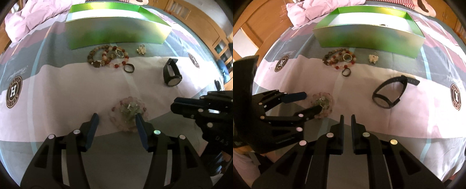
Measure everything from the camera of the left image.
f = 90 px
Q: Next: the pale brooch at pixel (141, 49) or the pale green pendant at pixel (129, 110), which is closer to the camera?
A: pale green pendant
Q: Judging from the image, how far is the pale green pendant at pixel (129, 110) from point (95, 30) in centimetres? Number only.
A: 16
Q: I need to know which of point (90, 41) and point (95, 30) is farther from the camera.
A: point (90, 41)
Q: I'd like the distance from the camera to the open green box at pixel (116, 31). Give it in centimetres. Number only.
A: 16
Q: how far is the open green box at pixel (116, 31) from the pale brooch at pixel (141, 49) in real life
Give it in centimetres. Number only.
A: 7
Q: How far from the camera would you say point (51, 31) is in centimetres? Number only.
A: 19
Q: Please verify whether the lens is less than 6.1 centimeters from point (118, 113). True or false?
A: false
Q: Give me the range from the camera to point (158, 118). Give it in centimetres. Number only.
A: 13
